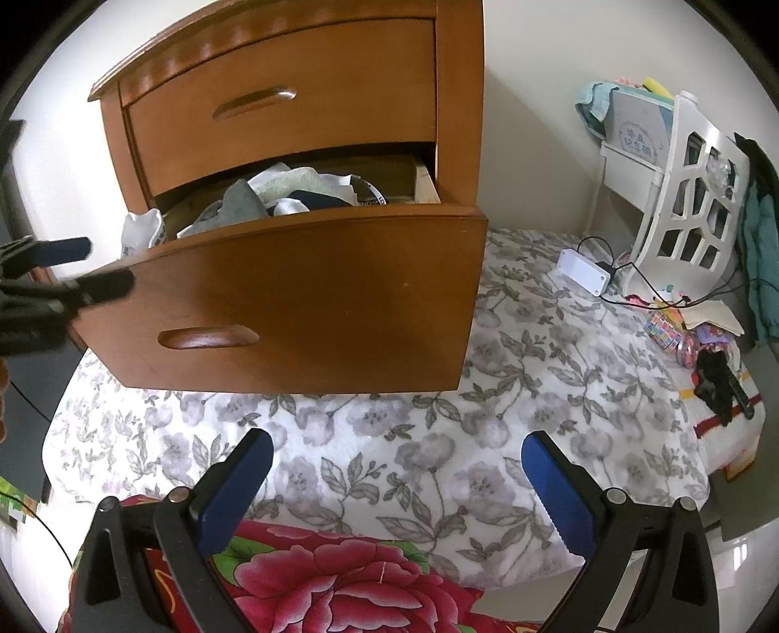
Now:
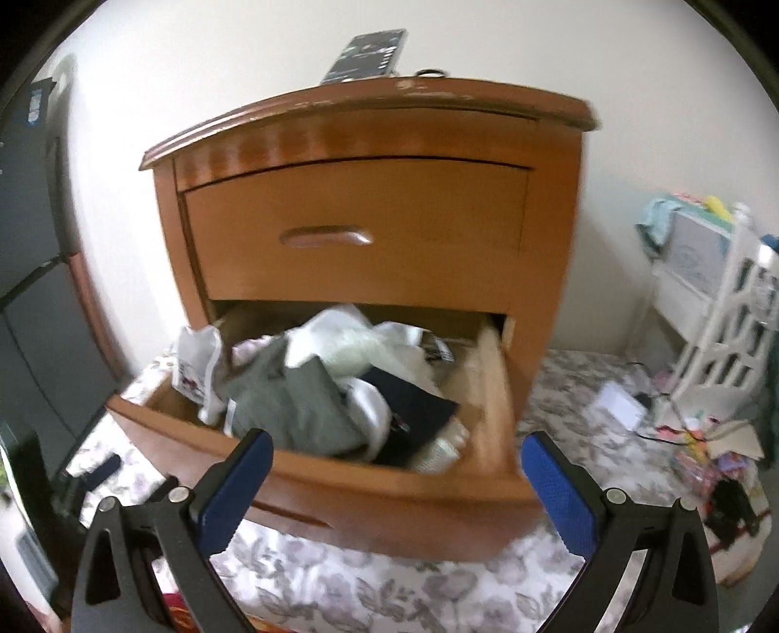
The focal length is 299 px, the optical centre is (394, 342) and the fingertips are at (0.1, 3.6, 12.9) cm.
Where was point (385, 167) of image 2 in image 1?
[302, 36]
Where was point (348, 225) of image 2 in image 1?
[273, 87]
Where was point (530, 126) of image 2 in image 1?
out of view
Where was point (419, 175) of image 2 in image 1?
[333, 37]
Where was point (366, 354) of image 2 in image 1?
[294, 182]
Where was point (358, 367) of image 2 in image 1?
[287, 192]
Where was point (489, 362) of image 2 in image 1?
[420, 188]
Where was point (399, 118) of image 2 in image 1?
out of view
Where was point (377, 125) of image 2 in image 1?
[292, 8]
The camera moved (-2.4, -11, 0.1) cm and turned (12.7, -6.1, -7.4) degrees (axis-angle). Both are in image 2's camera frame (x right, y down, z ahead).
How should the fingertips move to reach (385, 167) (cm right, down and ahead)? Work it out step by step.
Match in image 1: (302, 36)
Lens distortion: too large to triangulate
Estimated depth ≈ 22.9 cm
Right of the camera ≈ -0.8 cm
Down from the camera ≈ -15.3 cm
From the fingertips = (right, down, depth) - fingertips = (-0.8, -15.3, 22.9) - (0.1, 3.6, 12.9) = (-0.9, -18.9, 10.0) cm
Between the fingers? no
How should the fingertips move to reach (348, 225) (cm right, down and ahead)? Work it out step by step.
Match in image 1: (273, 87)
Lens distortion: too large to triangulate
Estimated depth ≈ 26.7 cm
Right of the camera ≈ -4.4 cm
Down from the camera ≈ -11.2 cm
From the fingertips = (right, down, depth) - fingertips = (-4.4, -11.2, 26.7) - (0.1, 3.6, 12.9) = (-4.5, -14.8, 13.8) cm
Between the fingers? no
